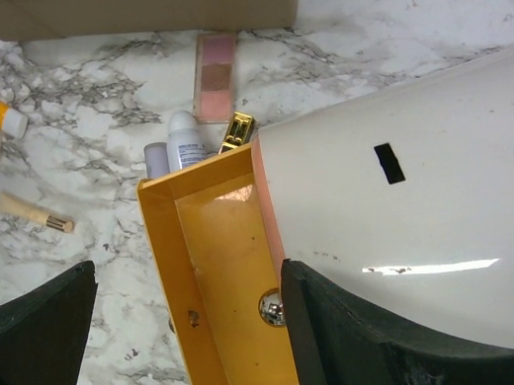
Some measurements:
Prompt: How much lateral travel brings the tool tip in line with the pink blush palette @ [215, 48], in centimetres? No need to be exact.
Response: right: 2

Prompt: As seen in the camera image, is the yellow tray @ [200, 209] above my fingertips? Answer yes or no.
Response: yes

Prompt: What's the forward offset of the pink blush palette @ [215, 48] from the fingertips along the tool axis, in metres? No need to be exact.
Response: 0.36

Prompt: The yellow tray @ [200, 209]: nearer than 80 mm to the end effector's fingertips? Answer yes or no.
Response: no

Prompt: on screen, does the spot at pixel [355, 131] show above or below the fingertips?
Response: above

